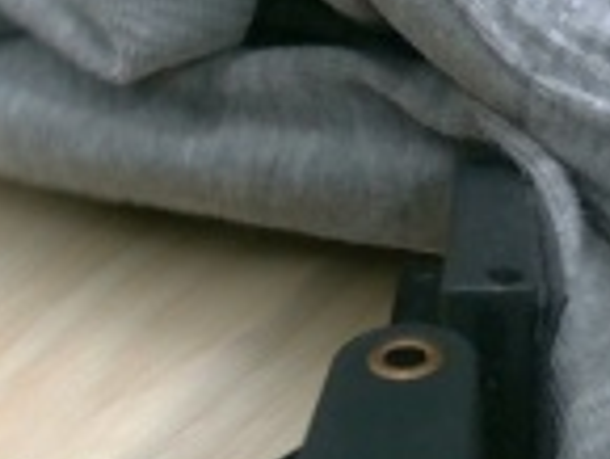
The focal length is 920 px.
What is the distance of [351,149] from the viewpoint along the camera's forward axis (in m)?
0.10

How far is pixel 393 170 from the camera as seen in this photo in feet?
0.34

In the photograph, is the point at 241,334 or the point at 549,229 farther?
the point at 241,334

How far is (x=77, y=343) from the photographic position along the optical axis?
136 mm

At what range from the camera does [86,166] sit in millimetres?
112

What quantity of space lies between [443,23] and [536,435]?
0.04m

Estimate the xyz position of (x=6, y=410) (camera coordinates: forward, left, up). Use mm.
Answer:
(132, 37, -23)

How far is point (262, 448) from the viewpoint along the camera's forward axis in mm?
128

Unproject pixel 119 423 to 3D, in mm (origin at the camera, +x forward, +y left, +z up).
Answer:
(130, 23, -25)

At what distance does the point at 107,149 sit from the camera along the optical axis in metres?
0.11

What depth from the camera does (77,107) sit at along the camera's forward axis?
4.35 inches

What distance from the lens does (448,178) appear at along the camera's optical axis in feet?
0.33

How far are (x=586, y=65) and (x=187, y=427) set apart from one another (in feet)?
0.24

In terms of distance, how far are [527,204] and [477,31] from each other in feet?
0.06

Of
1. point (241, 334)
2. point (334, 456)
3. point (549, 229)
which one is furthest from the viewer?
point (241, 334)

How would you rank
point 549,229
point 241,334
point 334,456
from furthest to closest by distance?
1. point 241,334
2. point 549,229
3. point 334,456

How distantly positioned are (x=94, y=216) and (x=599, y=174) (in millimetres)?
84

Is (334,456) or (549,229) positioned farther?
(549,229)

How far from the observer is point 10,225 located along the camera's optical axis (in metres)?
0.15

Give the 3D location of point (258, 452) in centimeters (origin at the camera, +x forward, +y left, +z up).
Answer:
(12.8, 0.5, -2.9)

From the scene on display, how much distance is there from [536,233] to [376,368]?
2.3 cm
